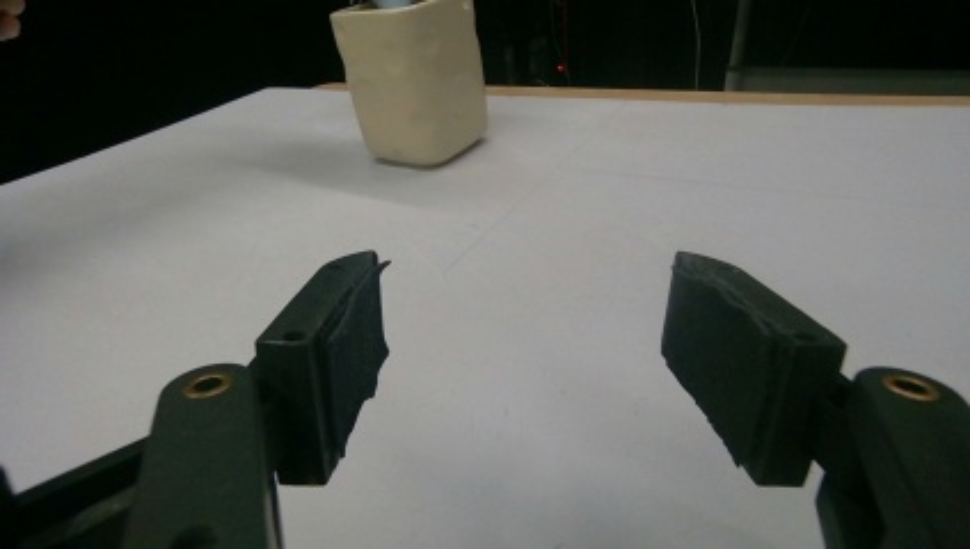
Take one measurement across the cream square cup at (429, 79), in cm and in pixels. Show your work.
Real size ~ 9.5 cm
Edge pixels: (350, 91), (481, 72)
Size in pixels = sqrt((481 - 350)**2 + (91 - 72)**2) = 132 px
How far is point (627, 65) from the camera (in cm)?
172.6
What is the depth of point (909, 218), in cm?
23.4
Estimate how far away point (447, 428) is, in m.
0.173
